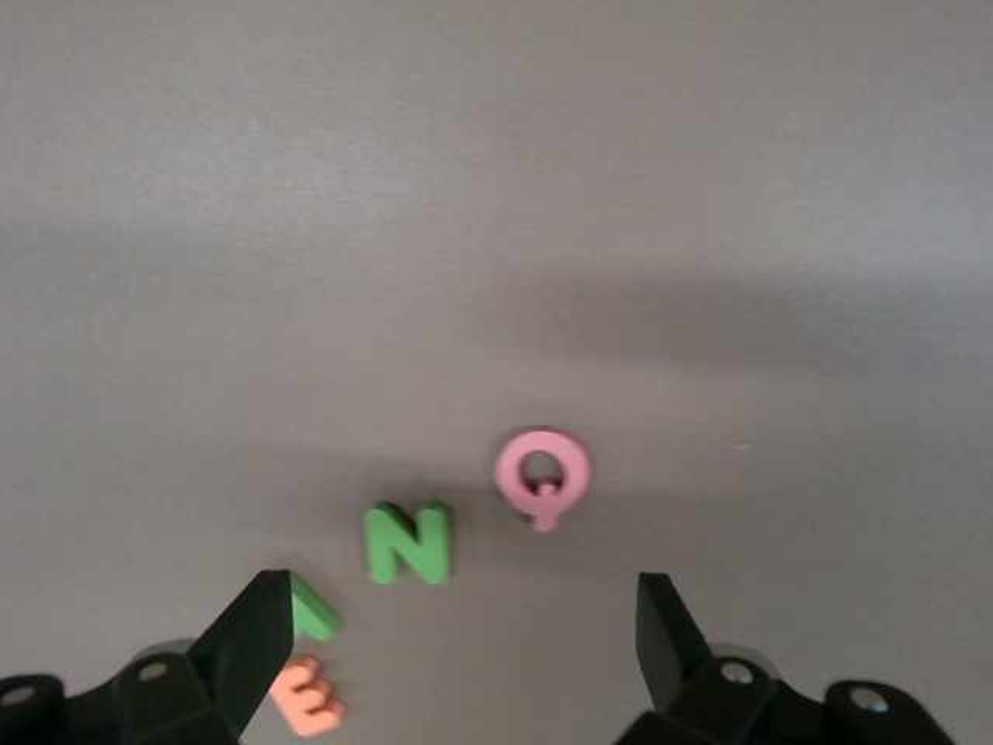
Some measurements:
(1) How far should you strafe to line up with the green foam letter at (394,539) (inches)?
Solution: It comes to 1.2 in left.
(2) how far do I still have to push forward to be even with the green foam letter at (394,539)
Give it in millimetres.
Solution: Approx. 67 mm.
